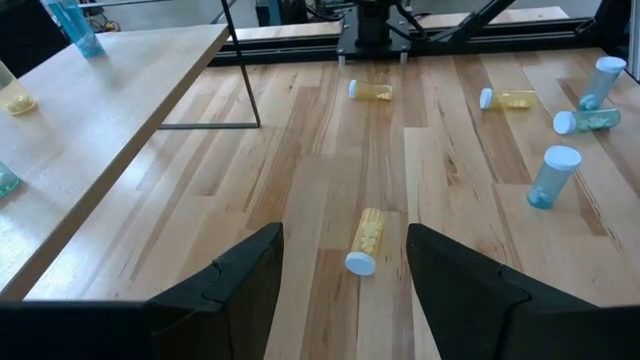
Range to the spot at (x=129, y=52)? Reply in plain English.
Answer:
The depth is 34.3 cm.
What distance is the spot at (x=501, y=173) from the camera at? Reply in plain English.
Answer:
Close to 35.3 cm.
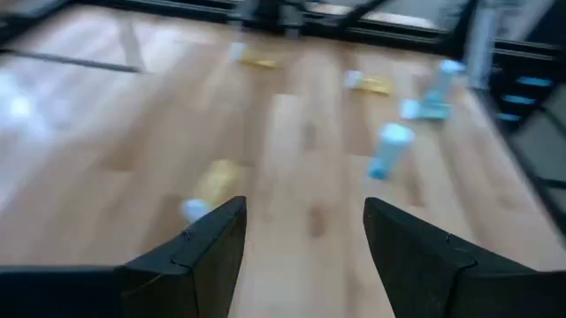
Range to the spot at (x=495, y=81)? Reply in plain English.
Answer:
The depth is 55.7 cm.
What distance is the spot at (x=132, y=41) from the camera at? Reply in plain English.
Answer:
Close to 46.6 cm.
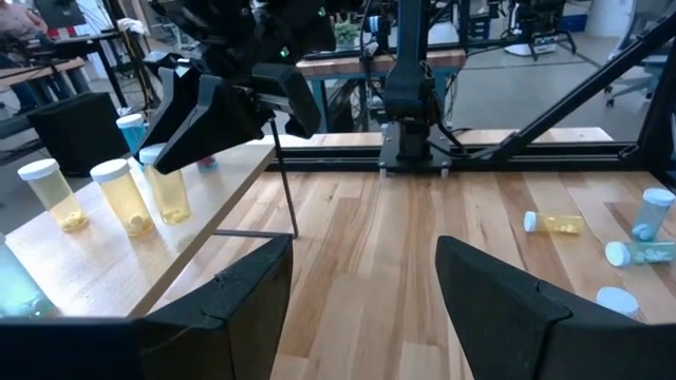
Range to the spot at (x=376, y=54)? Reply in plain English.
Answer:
The depth is 152.1 cm.
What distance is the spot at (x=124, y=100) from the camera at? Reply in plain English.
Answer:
Close to 374.0 cm.
